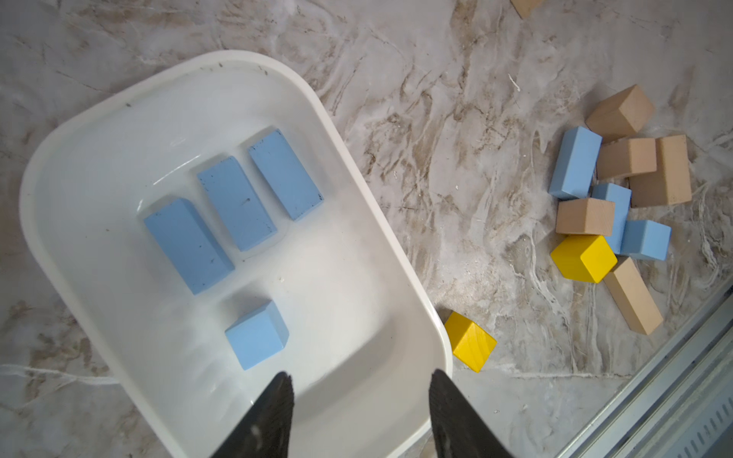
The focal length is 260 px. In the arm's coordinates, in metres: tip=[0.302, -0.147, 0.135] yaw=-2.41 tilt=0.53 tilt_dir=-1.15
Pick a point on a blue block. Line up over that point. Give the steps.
Blue block: at (176, 226)
Spot straight below the gripper: (337, 305)
Error right in the image ≈ -0.114 m
Error up in the image ≈ 0.060 m
Image right, in the arm's axes = (cos(yaw), sin(yaw)) = (cos(-2.41), sin(-2.41)) = (-0.744, -0.668)
Image up, in the arm's axes = (-sin(yaw), cos(yaw)) = (0.668, -0.744)
Move = error right * image right + error up * image up = -0.114 * (-0.744, -0.668) + 0.060 * (0.668, -0.744) = (0.125, 0.032) m
Target = tip + move = (0.302, -0.147) + (0.125, 0.032) = (0.427, -0.115) m
Distance to move = sqrt(0.125^2 + 0.032^2) = 0.129 m
Lined up before the move (within 0.02 m)? 0.129 >= 0.02, so no
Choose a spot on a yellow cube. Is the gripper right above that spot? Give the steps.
Yellow cube: at (584, 256)
Spot straight below the gripper: (337, 305)
Error right in the image ≈ 0.213 m
Error up in the image ≈ 0.036 m
Image right, in the arm's axes = (cos(yaw), sin(yaw)) = (cos(-2.41), sin(-2.41)) = (-0.744, -0.668)
Image up, in the arm's axes = (-sin(yaw), cos(yaw)) = (0.668, -0.744)
Move = error right * image right + error up * image up = 0.213 * (-0.744, -0.668) + 0.036 * (0.668, -0.744) = (-0.134, -0.169) m
Target = tip + move = (0.302, -0.147) + (-0.134, -0.169) = (0.168, -0.316) m
Distance to move = sqrt((-0.134)^2 + (-0.169)^2) = 0.216 m
Lined up (within 0.02 m)? 0.216 >= 0.02, so no
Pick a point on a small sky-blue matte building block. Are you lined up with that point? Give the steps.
Small sky-blue matte building block: at (573, 167)
Spot straight below the gripper: (337, 305)
Error right in the image ≈ 0.219 m
Error up in the image ≈ 0.112 m
Image right, in the arm's axes = (cos(yaw), sin(yaw)) = (cos(-2.41), sin(-2.41)) = (-0.744, -0.668)
Image up, in the arm's axes = (-sin(yaw), cos(yaw)) = (0.668, -0.744)
Move = error right * image right + error up * image up = 0.219 * (-0.744, -0.668) + 0.112 * (0.668, -0.744) = (-0.088, -0.230) m
Target = tip + move = (0.302, -0.147) + (-0.088, -0.230) = (0.214, -0.377) m
Distance to move = sqrt((-0.088)^2 + (-0.230)^2) = 0.246 m
Lined up (within 0.02 m)? 0.246 >= 0.02, so no
